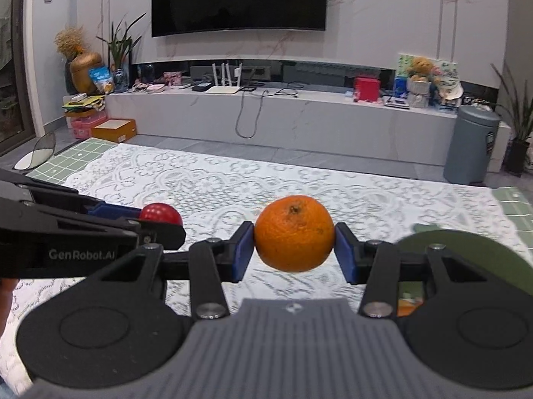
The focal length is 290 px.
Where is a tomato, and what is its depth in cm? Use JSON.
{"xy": [160, 212], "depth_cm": 18.0}
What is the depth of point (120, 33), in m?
1.842
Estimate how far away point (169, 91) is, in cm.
174.2
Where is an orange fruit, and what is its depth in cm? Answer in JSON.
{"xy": [294, 230], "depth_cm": 12.1}
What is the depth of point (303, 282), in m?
0.308
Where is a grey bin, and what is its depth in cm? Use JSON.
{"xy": [475, 129], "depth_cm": 119.2}
